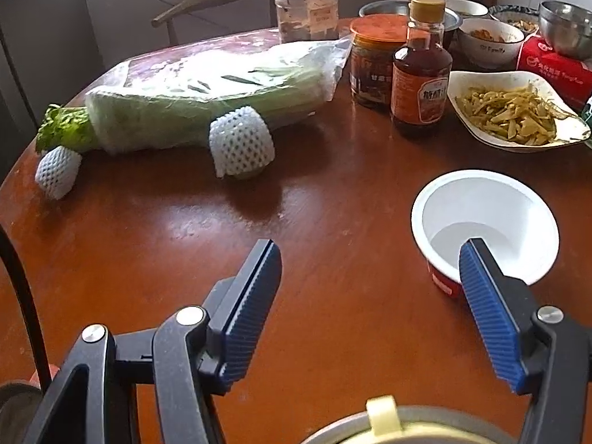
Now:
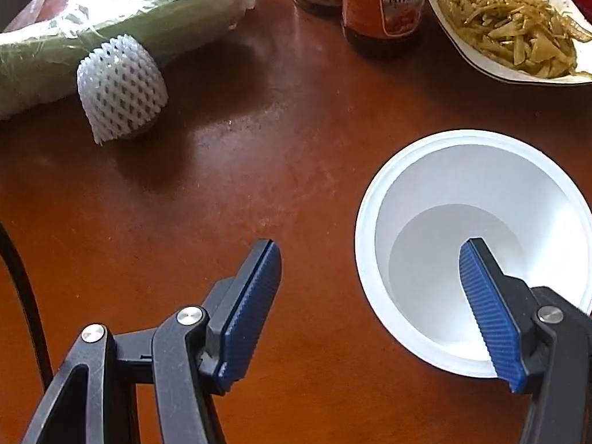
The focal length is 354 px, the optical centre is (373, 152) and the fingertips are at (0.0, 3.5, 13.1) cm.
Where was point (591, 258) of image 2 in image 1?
[555, 251]
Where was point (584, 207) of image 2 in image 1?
[552, 220]
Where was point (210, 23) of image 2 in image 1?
[302, 108]
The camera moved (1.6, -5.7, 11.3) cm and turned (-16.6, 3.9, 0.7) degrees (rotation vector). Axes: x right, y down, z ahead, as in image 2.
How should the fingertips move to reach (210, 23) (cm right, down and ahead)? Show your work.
Match in image 1: (302, 108)
Lens distortion: too large to triangulate
Estimated depth ≈ 22.0 cm
Right of the camera ≈ -11.6 cm
Down from the camera ≈ -9.1 cm
Offset = (right, down, depth) - fingertips = (-11.6, -9.1, 22.0) - (0.0, 3.5, 13.1) = (-11.6, -12.6, 8.9) cm
Would the fingertips close on that exact spot? no
